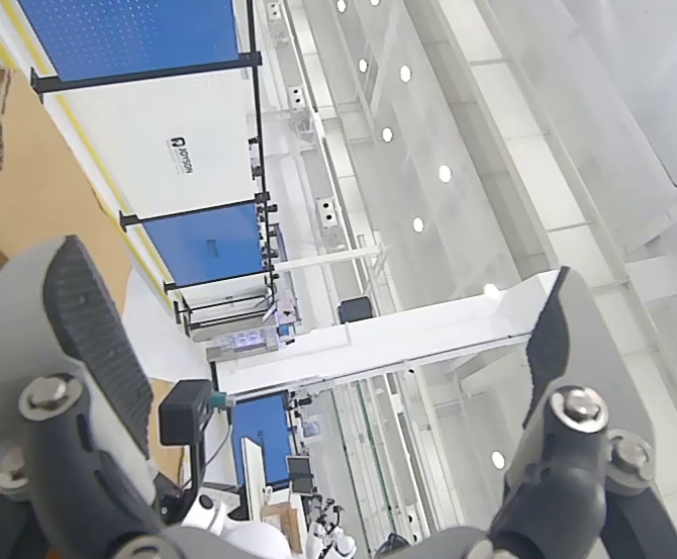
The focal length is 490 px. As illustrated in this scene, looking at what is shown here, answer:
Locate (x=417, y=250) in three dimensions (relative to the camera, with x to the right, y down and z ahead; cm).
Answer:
(125.5, -46.6, 763.6)

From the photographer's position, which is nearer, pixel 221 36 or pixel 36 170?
pixel 36 170

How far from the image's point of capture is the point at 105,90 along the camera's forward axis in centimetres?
246.5

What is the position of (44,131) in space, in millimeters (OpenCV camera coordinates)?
(-240, -120, 375)

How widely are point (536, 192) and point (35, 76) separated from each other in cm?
487.9

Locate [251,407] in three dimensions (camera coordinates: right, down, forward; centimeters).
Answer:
(-109.5, 161.9, 614.5)

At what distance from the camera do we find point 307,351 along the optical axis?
19.594 ft

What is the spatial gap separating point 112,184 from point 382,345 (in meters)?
3.775

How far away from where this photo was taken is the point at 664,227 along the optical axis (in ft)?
15.447

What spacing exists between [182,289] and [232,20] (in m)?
2.802

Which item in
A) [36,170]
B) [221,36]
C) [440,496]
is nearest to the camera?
[36,170]

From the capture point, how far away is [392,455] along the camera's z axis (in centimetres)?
749.1

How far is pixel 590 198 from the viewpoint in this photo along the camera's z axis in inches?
208.02

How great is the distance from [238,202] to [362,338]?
2.876 m

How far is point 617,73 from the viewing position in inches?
188.75

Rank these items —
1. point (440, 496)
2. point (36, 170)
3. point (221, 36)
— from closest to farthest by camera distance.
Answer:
point (36, 170)
point (221, 36)
point (440, 496)

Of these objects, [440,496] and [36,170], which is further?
[440,496]

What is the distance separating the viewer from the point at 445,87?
6720 mm

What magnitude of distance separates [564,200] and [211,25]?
4469mm

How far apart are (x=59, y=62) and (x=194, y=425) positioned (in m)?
2.559

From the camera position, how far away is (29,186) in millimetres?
357

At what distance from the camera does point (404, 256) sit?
7.701 metres
